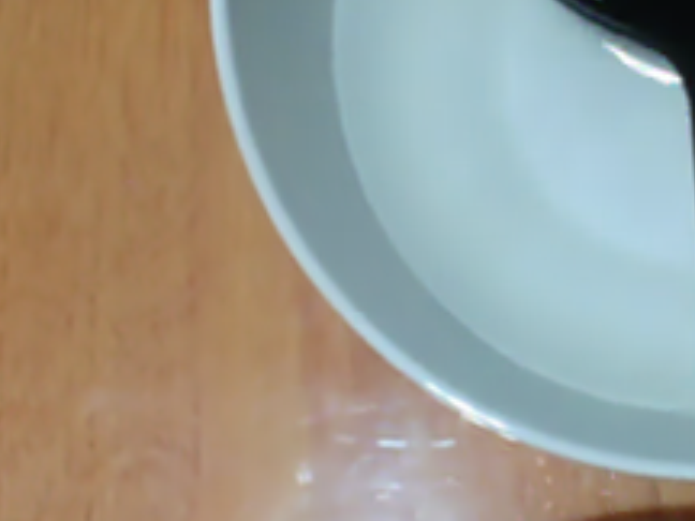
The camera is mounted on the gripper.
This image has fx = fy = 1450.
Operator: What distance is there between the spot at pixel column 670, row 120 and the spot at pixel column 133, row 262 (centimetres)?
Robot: Roughly 12.8 cm.
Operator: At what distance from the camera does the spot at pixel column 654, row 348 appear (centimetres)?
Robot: About 30.3 cm.
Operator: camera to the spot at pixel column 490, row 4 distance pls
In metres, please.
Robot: It's roughly 0.319 m from the lens.
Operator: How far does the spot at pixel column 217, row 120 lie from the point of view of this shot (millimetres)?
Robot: About 350 mm.
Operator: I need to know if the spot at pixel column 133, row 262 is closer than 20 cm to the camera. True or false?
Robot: False.
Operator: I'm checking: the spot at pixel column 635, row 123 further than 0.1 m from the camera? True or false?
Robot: True.
